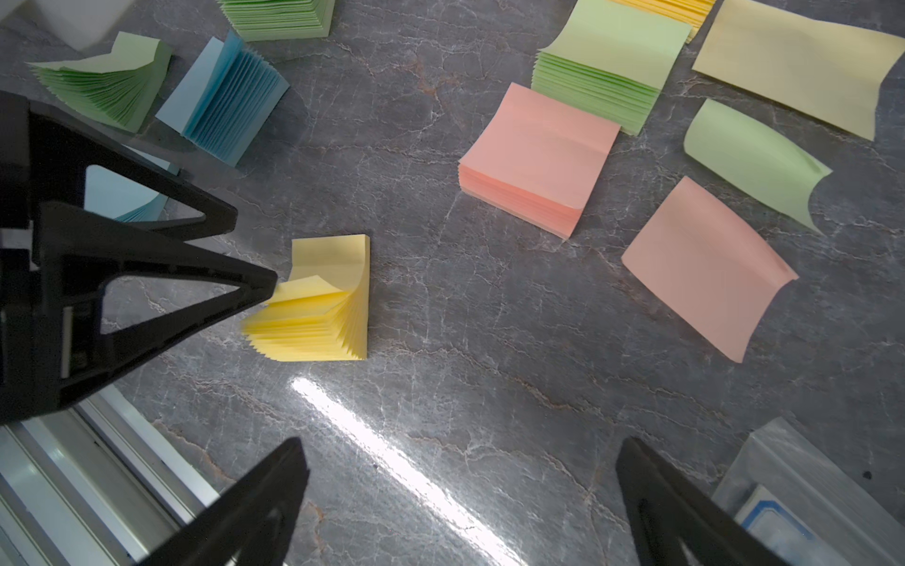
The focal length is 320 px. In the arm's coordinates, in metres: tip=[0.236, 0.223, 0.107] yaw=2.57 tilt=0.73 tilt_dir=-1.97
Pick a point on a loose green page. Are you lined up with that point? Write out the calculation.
Loose green page: at (749, 162)
Going straight down, the gripper lands at: (486, 410)
Offset right in the image ≈ 0.161 m
Offset up in the image ≈ 0.137 m
Image right, in the arm's axes = (cos(yaw), sin(yaw)) = (cos(2.57), sin(2.57)) = (-0.841, 0.541)
Image up, in the arm's axes = (-sin(yaw), cos(yaw)) = (-0.541, -0.841)
Move = offset right × image right + offset up × image up = 0.161 × (-0.841, 0.541) + 0.137 × (-0.541, -0.841) = (-0.210, -0.028) m
Target = tip + move = (0.236, 0.223) + (-0.210, -0.028) = (0.026, 0.195) m
Length of the move = √((-0.210)² + (-0.028)²) = 0.212 m
Lined up (within 0.02 m)? 0.212 ≥ 0.02, so no
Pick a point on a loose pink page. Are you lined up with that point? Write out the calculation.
Loose pink page: at (704, 263)
Going straight down, the gripper lands at: (486, 410)
Offset right in the image ≈ 0.127 m
Offset up in the image ≈ 0.078 m
Image right, in the arm's axes = (cos(yaw), sin(yaw)) = (cos(2.57), sin(2.57)) = (-0.841, 0.541)
Image up, in the arm's axes = (-sin(yaw), cos(yaw)) = (-0.541, -0.841)
Move = offset right × image right + offset up × image up = 0.127 × (-0.841, 0.541) + 0.078 × (-0.541, -0.841) = (-0.149, 0.003) m
Target = tip + move = (0.236, 0.223) + (-0.149, 0.003) = (0.087, 0.226) m
Length of the move = √((-0.149)² + 0.003²) = 0.149 m
Lined up (within 0.02 m)? 0.149 ≥ 0.02, so no
